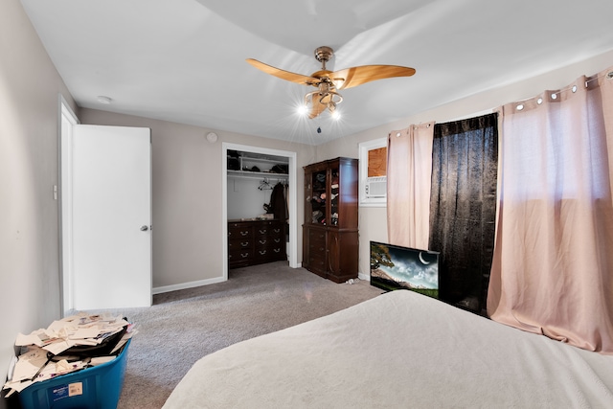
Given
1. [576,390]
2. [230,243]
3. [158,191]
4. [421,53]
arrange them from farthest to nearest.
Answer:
1. [230,243]
2. [158,191]
3. [421,53]
4. [576,390]

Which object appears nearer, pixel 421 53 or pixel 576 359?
pixel 576 359

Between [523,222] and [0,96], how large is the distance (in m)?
3.61

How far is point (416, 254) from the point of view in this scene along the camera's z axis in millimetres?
2945

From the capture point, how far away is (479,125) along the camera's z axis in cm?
250

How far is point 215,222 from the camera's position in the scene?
3848mm

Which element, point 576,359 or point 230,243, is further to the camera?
point 230,243

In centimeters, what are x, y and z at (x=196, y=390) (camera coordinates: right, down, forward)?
(-40, 68, 91)

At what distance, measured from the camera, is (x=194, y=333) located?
92.0 inches

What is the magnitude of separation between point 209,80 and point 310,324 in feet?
7.45

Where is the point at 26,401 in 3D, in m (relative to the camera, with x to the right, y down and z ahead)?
(-1.41, 0.99, 1.24)

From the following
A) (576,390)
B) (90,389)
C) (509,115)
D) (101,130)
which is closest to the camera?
(576,390)

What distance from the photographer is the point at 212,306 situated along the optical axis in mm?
2920

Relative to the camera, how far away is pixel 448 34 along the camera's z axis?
5.49ft

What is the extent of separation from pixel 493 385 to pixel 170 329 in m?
2.58

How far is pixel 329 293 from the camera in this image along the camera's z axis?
11.0ft

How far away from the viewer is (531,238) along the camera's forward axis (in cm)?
214

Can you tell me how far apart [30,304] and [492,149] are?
379cm

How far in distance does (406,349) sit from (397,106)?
8.59 ft

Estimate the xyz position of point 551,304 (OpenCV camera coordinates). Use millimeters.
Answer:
(1977, 805, 1991)

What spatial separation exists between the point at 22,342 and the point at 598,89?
4080mm

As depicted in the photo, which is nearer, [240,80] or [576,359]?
[576,359]

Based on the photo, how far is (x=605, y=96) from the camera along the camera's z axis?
1772 mm
